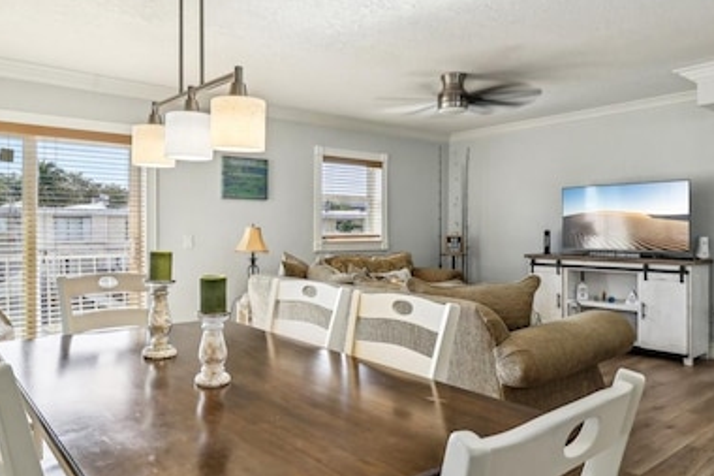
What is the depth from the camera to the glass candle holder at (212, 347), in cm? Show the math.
Edge pixels: (210, 315), (212, 389)
Real size across the view ≈ 19.9 cm
Apparent size = √((212 - 210)² + (389 - 315)²) = 74 px
Focal length ≈ 550 px
Depth = focal length · real size / apparent size = 550 · 19.9 / 74 = 147.9 cm
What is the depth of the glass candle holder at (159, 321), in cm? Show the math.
Edge pixels: (160, 282), (159, 361)
Real size across the view ≈ 25.7 cm
Apparent size = √((160 - 159)² + (361 - 282)²) = 79 px
Depth = focal length · real size / apparent size = 550 · 25.7 / 79 = 178.9 cm
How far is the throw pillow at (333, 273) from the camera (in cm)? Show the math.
Edge pixels: (308, 271), (355, 280)
Real size across the view ≈ 34.5 cm
Apparent size = √((355 - 308)² + (280 - 271)²) = 48 px
Depth = focal length · real size / apparent size = 550 · 34.5 / 48 = 395.3 cm
